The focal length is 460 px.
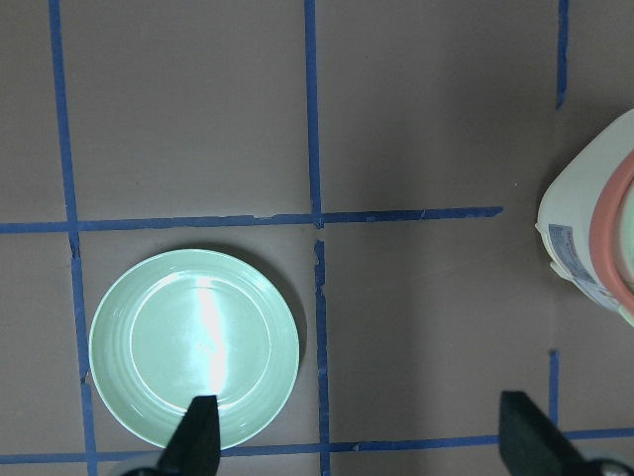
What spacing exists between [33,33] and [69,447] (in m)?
0.416

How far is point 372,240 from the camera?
463 mm

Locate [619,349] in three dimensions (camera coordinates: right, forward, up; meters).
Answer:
(0.315, 0.482, -0.119)

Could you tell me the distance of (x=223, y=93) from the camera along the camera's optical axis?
1.457 ft

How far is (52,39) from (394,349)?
1.485 feet

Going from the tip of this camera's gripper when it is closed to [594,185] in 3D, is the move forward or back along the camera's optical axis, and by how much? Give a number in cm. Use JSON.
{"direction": "forward", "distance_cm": 18.9}

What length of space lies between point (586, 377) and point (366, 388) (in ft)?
0.772

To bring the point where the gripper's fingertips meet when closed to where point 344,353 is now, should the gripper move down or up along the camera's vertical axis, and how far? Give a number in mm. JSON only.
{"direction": "down", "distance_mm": 62}

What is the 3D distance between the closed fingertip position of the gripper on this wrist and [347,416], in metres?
0.348

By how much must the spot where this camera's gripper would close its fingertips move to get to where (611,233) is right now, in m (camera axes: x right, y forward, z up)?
(0.195, 0.165, 0.061)

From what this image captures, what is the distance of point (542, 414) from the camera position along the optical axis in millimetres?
130

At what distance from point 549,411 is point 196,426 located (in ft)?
1.551

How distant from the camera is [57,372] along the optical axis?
1.536 feet

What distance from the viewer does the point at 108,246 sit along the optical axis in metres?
0.457

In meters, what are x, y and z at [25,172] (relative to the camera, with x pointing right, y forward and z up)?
(-0.289, 0.446, 0.064)

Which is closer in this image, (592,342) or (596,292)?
(596,292)

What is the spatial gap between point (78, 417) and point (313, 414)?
0.799ft

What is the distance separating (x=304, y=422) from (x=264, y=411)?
49mm

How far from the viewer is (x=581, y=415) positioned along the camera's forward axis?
0.489 metres

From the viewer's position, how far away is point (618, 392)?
19.18 inches

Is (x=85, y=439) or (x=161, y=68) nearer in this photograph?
(x=161, y=68)

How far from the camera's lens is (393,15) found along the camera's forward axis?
0.440m

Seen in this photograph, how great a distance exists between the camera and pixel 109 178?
1.475 feet

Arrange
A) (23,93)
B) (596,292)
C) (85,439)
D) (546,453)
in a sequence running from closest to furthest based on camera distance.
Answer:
(546,453)
(596,292)
(23,93)
(85,439)

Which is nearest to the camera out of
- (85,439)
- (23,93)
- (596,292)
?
(596,292)

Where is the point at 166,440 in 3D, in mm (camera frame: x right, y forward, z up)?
(-156, 463, -206)
